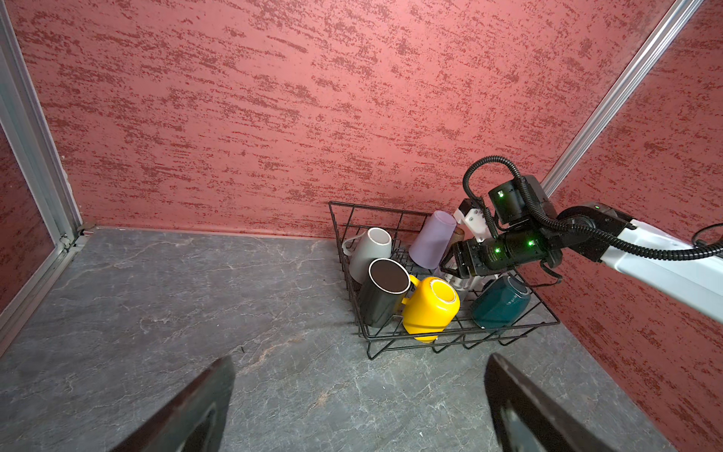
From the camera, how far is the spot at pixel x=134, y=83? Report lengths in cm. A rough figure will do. Around 40 centimetres.
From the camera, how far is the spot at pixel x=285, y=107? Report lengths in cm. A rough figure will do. Around 48 centimetres.
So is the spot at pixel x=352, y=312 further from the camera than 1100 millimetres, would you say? No.
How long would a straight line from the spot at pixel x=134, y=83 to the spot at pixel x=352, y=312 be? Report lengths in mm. Around 530 millimetres.
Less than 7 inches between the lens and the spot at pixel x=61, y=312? No.
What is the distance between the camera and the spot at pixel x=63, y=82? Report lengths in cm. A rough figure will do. Around 38 centimetres.
